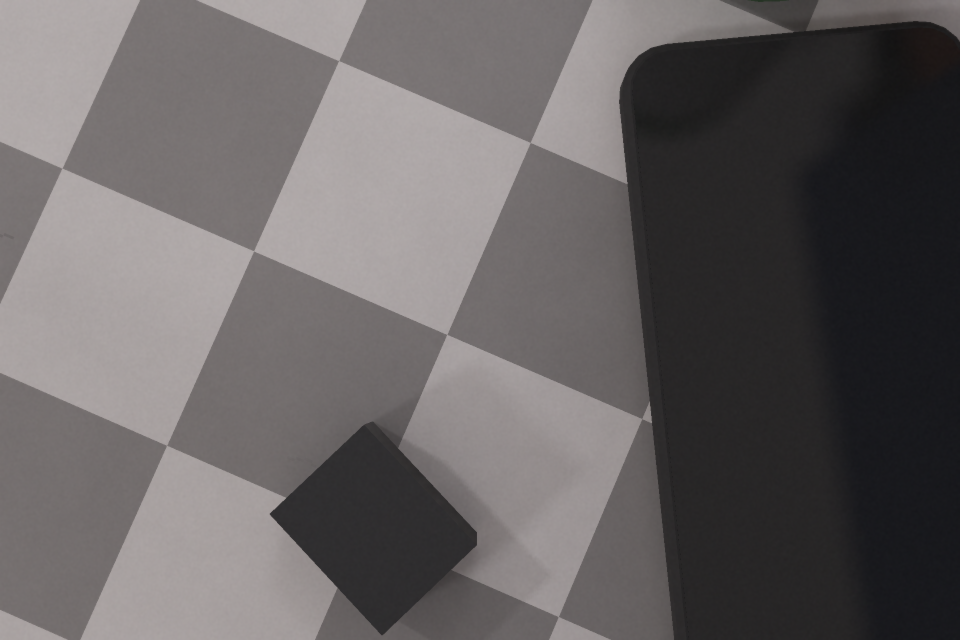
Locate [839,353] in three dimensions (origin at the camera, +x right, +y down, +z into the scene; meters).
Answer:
(0.075, 0.007, 0.221)

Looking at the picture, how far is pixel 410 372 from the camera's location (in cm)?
22.9

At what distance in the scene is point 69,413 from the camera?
22.8 centimetres

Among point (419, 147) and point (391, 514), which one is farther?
point (419, 147)

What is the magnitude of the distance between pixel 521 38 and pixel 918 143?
88 millimetres

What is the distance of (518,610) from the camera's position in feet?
0.74

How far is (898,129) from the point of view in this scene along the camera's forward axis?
224 mm

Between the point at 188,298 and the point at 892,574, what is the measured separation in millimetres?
160

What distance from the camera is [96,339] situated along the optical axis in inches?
9.03

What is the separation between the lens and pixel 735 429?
220 mm

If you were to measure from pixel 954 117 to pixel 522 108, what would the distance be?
9.2 centimetres

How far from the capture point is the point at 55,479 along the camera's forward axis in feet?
0.75

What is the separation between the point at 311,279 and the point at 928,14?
0.485 ft

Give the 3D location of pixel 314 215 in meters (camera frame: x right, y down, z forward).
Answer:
(-0.036, -0.023, 0.231)

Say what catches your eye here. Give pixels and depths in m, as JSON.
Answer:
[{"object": "block", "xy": [376, 527], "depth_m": 0.209}]

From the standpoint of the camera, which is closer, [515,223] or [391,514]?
[391,514]

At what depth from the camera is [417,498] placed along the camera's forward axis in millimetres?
210
